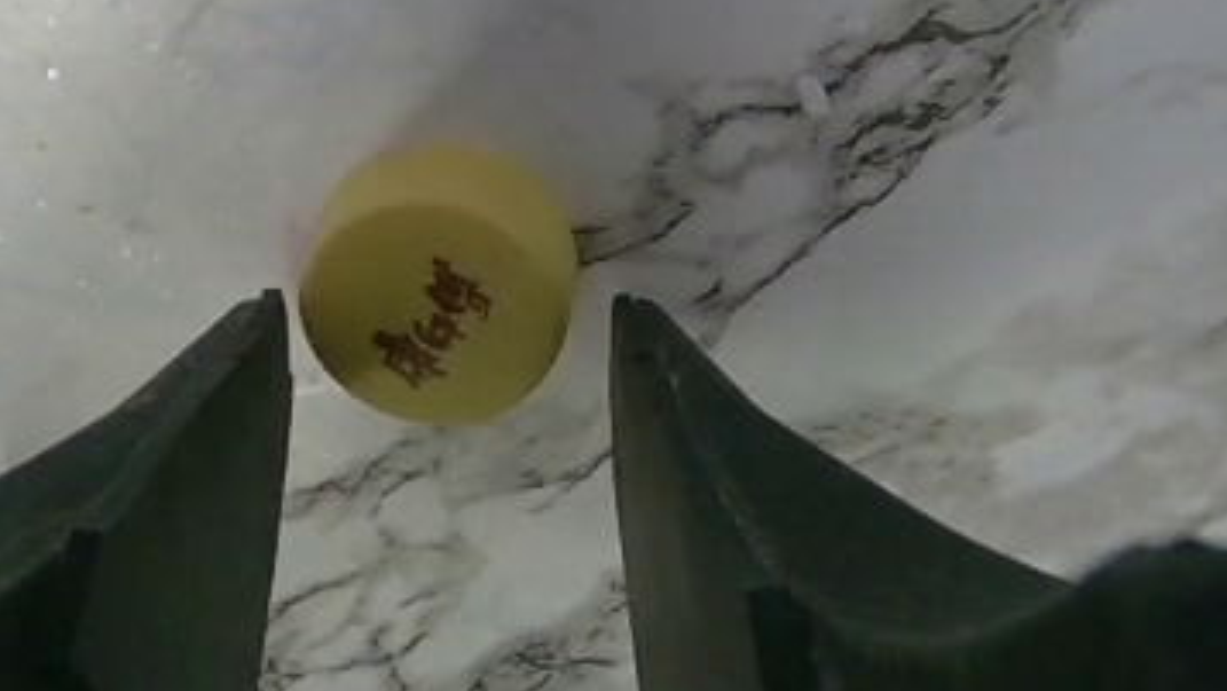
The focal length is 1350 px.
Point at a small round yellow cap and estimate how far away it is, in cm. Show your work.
Pixel: (438, 287)
Opposite edges: (399, 417), (482, 151)
Apparent size = sqrt((482 - 399)**2 + (417 - 151)**2) = 279 px
Physical size ~ 3.1 cm
Distance = focal length * physical size / apparent size = 1350 * 3.1 / 279 = 15.0 cm
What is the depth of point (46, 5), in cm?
14.8
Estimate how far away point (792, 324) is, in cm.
15.4
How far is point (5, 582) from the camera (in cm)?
7.6
